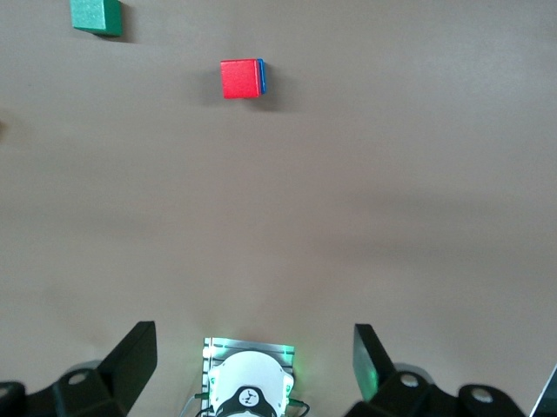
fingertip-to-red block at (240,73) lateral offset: 1.6 inches to the left.
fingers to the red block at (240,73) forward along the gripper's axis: 12.6 inches.
